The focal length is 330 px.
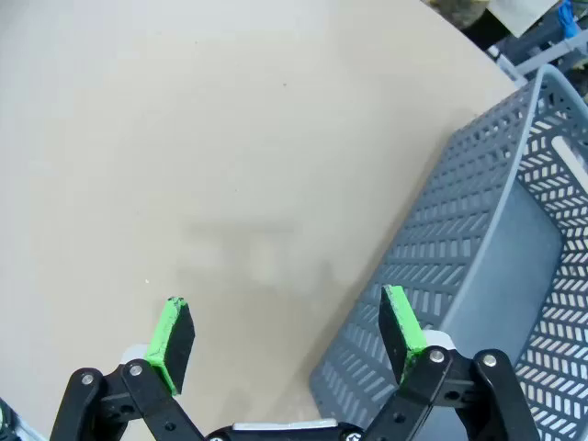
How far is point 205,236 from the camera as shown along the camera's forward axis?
24.3 cm

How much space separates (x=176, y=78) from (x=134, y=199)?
11.0 centimetres

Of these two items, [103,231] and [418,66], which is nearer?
[103,231]

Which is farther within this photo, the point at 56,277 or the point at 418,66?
the point at 418,66

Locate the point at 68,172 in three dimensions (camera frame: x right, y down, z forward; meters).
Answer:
(-0.191, -0.045, 0.230)

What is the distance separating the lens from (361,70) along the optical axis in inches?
11.19

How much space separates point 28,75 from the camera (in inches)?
9.09

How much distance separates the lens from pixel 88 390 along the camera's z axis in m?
0.074

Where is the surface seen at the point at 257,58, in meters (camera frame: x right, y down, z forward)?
(-0.036, -0.149, 0.269)

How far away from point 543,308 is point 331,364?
0.825 feet

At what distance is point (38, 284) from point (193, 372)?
0.150m

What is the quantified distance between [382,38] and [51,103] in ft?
1.079

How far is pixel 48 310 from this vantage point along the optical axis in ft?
0.699

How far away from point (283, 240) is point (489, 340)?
219mm

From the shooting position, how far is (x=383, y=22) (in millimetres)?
299

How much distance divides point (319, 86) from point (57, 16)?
307 millimetres

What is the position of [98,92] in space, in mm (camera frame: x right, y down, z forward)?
(-176, -119, 242)

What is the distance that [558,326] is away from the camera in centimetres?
24.4

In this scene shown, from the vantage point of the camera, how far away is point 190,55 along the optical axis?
259 mm

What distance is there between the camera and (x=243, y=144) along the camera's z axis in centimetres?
25.7
